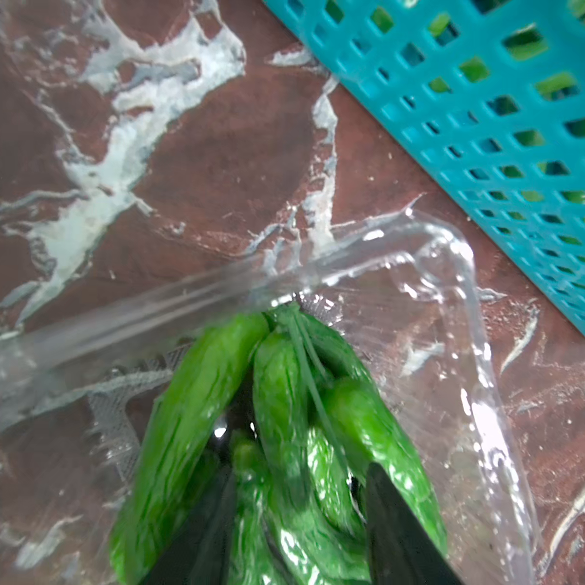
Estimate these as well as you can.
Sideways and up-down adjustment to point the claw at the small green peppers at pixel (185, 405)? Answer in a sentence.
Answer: Adjust 34 mm to the left and 15 mm up.
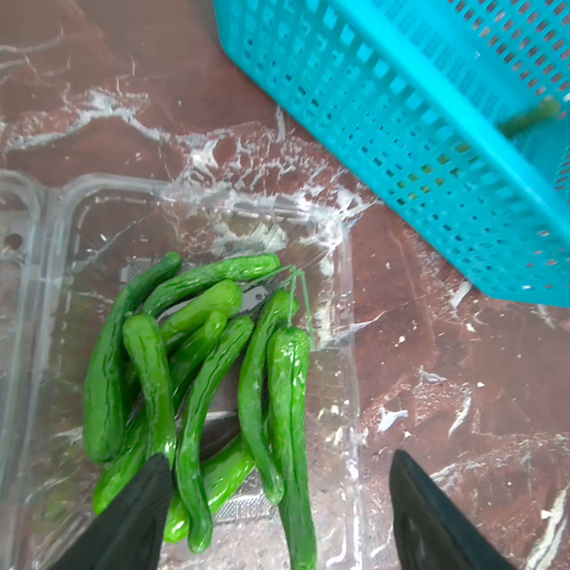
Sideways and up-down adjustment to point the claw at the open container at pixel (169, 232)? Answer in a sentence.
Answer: Adjust 66 mm to the left and 26 mm up.
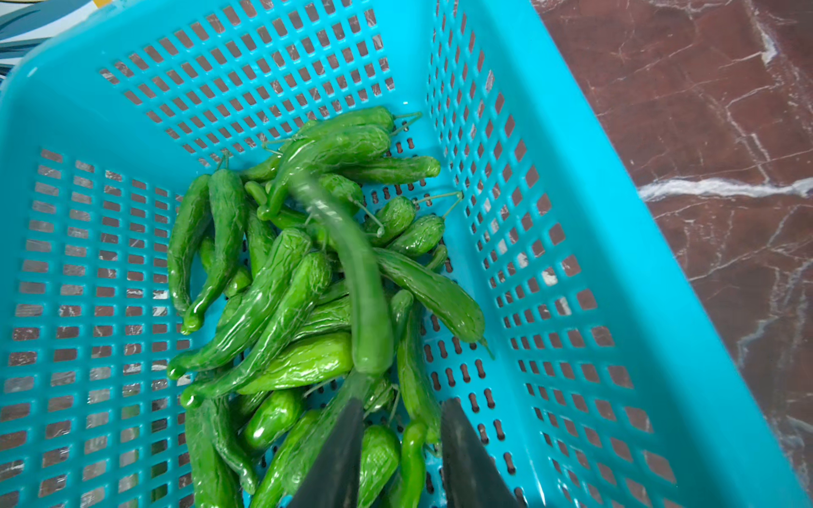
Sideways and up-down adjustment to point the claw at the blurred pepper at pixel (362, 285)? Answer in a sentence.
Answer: Adjust 21 mm to the left and 2 mm up.
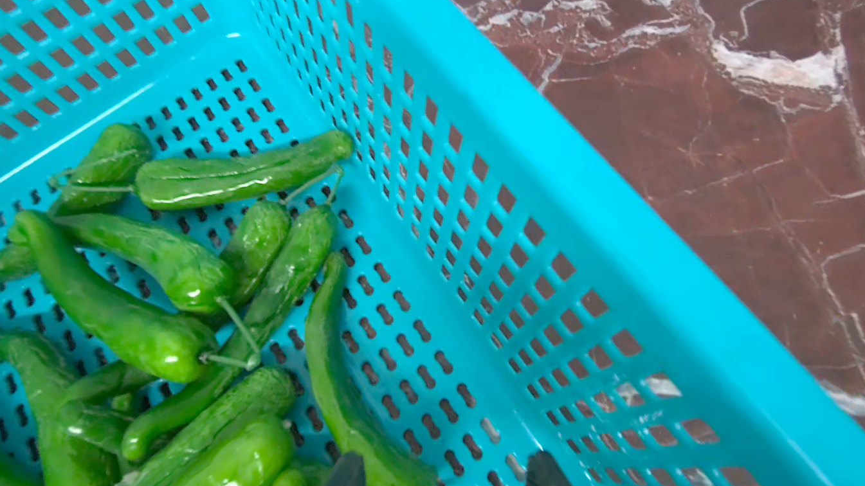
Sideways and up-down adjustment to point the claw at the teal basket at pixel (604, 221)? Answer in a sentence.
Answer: Adjust 33 mm to the right and 49 mm up.
